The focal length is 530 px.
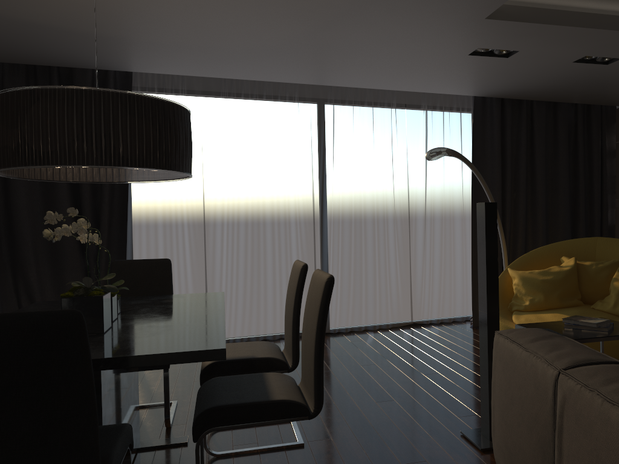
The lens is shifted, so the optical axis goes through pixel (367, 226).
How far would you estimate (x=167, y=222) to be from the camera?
5.05 m

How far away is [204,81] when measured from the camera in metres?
5.16

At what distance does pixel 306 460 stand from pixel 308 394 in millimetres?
592

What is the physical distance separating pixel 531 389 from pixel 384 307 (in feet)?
12.6

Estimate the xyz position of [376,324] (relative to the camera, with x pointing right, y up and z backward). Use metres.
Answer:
(0.10, -1.07, -5.78)

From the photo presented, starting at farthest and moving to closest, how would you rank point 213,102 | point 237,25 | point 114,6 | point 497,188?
1. point 497,188
2. point 213,102
3. point 237,25
4. point 114,6

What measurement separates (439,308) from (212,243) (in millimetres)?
2598

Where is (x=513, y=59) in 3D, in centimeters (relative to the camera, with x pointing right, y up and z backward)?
(120, 138, -439)

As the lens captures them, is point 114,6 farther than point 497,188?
No

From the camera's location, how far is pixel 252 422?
2054 mm

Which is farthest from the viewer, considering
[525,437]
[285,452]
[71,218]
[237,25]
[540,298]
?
[71,218]

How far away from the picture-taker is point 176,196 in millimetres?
5087

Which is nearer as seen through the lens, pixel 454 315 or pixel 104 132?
pixel 104 132

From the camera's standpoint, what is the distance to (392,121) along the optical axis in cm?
589

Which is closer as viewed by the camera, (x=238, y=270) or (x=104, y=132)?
(x=104, y=132)

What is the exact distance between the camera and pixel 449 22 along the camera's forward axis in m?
3.55

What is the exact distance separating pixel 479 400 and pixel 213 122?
11.6 feet

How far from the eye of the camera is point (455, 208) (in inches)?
243

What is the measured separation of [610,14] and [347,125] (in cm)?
271

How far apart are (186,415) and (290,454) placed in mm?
945

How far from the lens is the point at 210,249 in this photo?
17.0ft

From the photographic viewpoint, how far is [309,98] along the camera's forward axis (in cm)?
555

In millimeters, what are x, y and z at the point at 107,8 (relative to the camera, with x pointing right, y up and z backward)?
(-1564, 1316, -3200)
